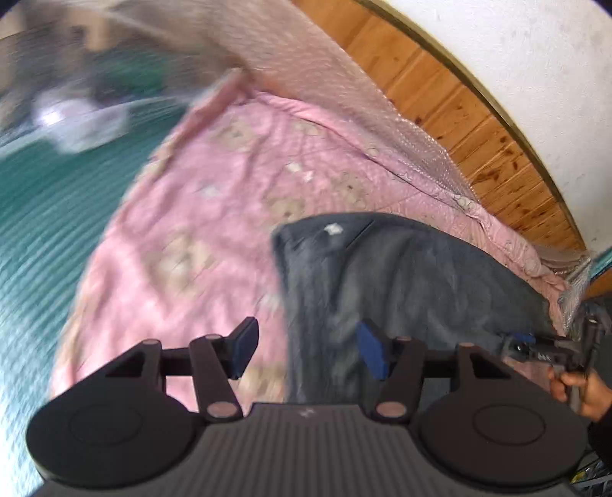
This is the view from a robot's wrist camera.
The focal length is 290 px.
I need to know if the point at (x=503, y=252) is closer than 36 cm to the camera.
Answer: no
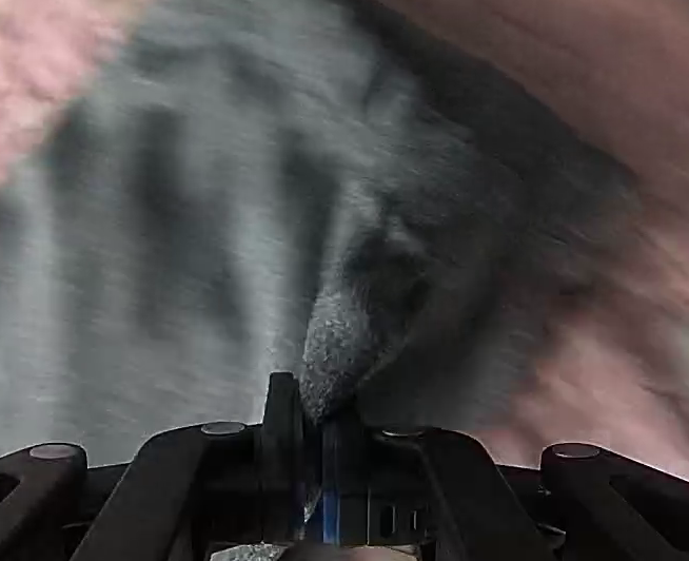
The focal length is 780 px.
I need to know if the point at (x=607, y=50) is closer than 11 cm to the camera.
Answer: no
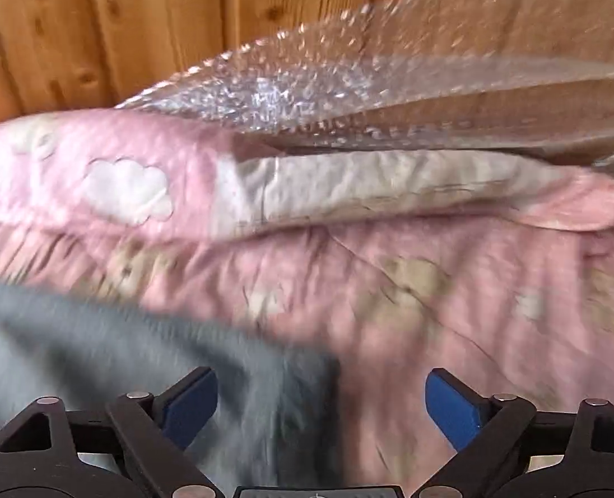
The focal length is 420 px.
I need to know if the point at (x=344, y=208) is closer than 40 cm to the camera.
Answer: yes
